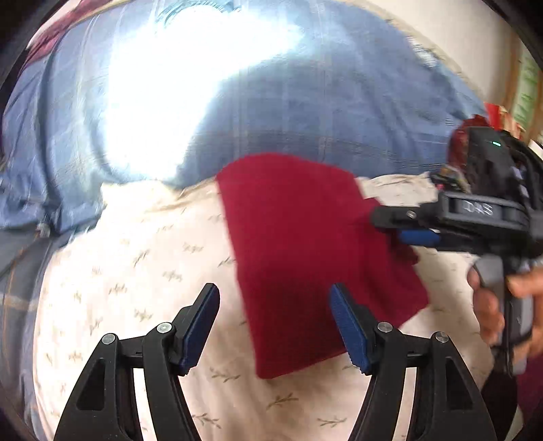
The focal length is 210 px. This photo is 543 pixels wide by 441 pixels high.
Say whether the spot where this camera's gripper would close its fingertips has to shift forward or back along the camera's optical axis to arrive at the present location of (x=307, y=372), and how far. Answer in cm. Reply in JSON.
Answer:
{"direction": "forward", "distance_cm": 2.7}

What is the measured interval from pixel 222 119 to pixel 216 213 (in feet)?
0.545

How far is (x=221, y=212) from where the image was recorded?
30.6cm

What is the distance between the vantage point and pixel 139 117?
27.2 cm

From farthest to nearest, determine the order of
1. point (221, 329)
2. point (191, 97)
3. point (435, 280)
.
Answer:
point (191, 97) > point (435, 280) > point (221, 329)

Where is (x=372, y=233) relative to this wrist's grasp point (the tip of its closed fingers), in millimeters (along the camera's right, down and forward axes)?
(101, -30, 67)

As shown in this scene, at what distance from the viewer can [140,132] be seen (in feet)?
0.927

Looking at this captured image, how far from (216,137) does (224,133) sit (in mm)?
17

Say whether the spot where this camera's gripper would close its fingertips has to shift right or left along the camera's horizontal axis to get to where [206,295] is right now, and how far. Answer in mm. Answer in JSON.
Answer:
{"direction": "left", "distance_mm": 35}

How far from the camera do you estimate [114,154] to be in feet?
0.920

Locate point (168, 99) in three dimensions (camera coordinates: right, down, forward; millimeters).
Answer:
(-181, -222, 275)

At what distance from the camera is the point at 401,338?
63mm

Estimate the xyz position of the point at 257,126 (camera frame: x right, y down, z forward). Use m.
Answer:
(-0.029, -0.181, 0.337)

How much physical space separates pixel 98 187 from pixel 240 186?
0.982ft

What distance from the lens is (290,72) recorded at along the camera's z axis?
1.013ft

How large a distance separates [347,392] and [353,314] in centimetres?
13.1

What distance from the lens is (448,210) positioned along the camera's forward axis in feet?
0.391

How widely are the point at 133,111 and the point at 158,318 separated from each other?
336mm

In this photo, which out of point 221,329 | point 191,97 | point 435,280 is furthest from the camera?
point 191,97

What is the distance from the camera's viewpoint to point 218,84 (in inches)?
11.36

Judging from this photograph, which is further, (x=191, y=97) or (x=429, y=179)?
(x=429, y=179)

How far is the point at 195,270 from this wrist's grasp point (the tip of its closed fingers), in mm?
135

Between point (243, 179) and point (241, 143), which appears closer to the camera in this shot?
point (243, 179)

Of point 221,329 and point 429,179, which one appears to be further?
point 429,179

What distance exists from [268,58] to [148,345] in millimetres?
425

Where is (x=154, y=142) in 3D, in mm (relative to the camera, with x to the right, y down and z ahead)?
(-208, -150, 299)

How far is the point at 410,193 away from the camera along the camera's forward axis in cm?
39.0
